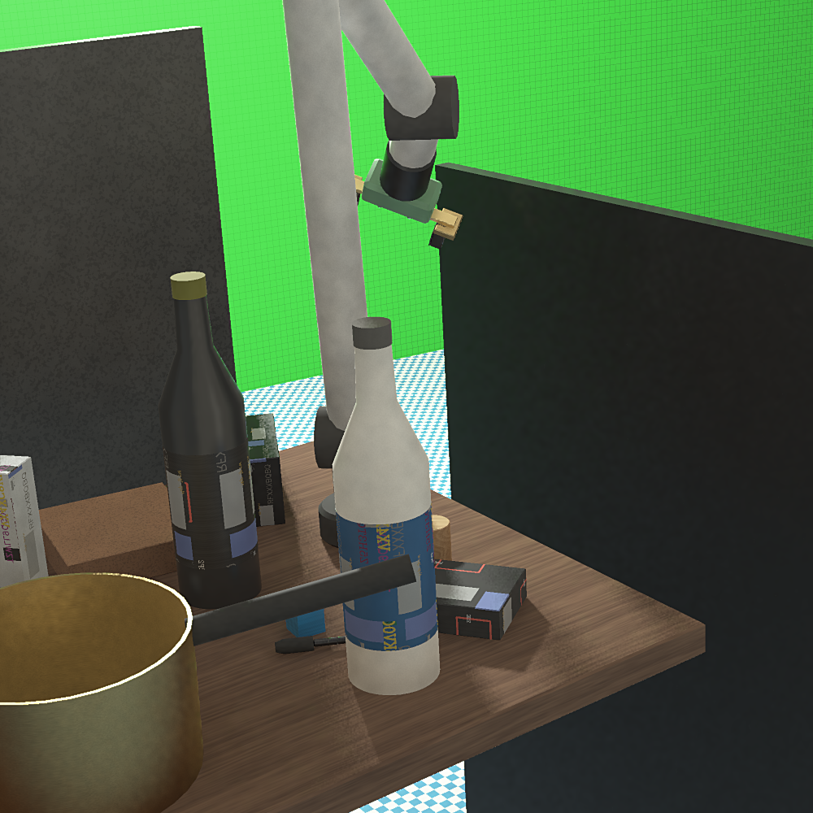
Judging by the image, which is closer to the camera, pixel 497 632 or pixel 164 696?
pixel 164 696

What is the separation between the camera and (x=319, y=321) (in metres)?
1.442

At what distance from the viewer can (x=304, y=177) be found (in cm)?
137.8

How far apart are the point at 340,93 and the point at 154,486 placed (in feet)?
1.587

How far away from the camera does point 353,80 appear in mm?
4437

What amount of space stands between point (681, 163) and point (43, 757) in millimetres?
4276

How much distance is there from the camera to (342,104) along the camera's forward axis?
1348 millimetres

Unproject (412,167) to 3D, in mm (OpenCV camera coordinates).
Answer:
(6, -243, 1586)

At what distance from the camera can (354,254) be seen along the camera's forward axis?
1.408 metres

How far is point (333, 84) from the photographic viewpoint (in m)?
1.333

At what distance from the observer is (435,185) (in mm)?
1655

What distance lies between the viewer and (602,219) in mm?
1594

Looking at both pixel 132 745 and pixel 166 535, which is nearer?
pixel 132 745

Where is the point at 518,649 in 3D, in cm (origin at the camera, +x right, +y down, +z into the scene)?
(9.4, 20.4, 131.1)

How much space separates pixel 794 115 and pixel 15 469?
4.402m

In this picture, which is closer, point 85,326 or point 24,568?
point 24,568

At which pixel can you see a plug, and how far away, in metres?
(305, 644), 1.319 metres

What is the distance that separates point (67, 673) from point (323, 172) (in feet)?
1.568
